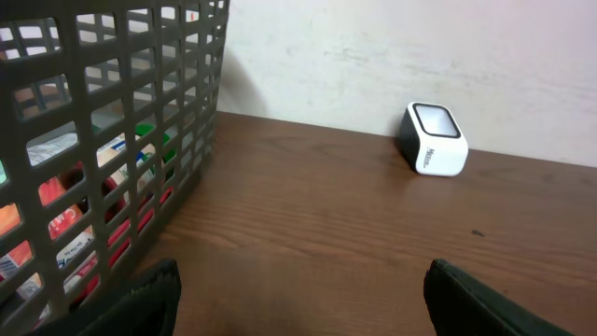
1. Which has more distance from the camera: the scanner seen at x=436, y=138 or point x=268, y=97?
point x=268, y=97
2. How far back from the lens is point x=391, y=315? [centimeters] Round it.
27 cm
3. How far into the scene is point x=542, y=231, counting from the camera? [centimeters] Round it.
42 cm
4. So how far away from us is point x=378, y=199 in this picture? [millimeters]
425 mm
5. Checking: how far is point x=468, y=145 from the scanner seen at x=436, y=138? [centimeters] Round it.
20 cm
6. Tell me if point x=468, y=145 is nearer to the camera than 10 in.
no
